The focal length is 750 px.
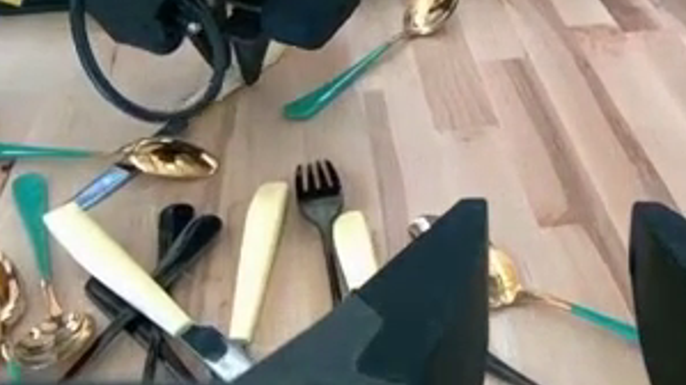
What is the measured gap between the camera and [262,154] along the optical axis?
0.501 m

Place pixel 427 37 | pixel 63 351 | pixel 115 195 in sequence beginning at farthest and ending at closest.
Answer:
pixel 427 37, pixel 115 195, pixel 63 351

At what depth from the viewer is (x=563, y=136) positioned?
0.485 metres

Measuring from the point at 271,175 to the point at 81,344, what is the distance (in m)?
0.145

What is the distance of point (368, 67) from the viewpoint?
0.566m

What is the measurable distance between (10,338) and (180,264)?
0.265 ft

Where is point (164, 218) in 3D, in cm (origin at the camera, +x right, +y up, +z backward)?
(-9.7, -1.3, -45.2)

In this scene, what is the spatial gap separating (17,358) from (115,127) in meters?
0.189

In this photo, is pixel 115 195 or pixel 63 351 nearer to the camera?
pixel 63 351

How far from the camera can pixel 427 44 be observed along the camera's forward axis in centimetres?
58.5

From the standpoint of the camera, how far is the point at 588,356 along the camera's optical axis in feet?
1.169

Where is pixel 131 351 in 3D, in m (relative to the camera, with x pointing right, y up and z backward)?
(-0.096, -0.074, -0.393)

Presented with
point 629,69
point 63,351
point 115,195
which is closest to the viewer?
point 63,351

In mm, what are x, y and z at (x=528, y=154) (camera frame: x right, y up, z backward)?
(121, 24, -474)

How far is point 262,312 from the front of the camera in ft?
1.316

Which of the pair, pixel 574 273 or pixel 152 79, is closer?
pixel 574 273

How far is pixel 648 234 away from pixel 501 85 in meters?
0.459

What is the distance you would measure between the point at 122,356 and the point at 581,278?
9.06 inches

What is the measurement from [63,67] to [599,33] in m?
0.414

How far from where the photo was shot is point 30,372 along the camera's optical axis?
388 mm

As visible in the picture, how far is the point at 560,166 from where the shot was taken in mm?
461

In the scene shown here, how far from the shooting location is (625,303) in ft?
1.235
